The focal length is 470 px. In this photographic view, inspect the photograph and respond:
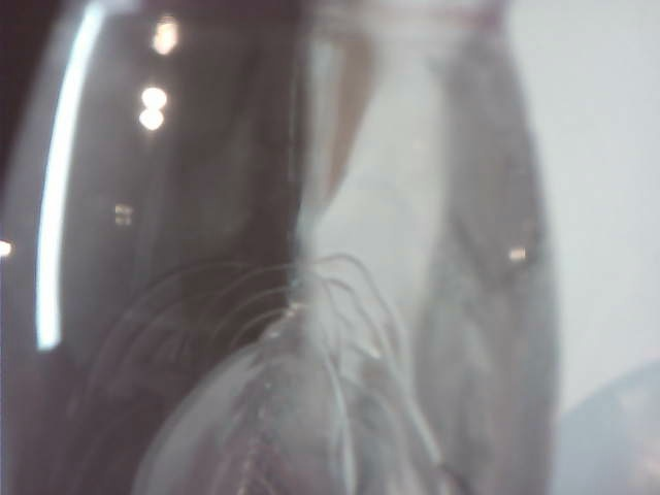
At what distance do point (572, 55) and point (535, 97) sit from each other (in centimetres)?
2.3

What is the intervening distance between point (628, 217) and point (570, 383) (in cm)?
6.6

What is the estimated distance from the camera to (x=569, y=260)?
19.1 centimetres

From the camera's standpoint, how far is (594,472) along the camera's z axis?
165 millimetres

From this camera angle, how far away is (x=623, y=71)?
0.612 feet

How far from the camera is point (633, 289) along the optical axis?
0.542ft

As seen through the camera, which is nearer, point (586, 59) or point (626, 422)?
point (626, 422)

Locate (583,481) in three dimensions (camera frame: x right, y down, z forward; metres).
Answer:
(0.087, 0.083, 0.168)

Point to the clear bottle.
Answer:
[341, 310]

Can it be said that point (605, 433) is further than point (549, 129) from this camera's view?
No

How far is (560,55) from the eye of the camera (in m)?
0.218

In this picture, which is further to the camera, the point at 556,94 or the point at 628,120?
the point at 556,94

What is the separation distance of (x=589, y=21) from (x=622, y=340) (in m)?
0.140

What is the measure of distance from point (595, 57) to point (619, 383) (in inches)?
5.28

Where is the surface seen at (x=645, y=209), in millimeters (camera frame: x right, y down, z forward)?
(109, -14, 168)

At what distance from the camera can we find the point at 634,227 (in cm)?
16.9

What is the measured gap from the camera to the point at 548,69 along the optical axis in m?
0.224

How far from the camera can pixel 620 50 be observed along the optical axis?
0.190m
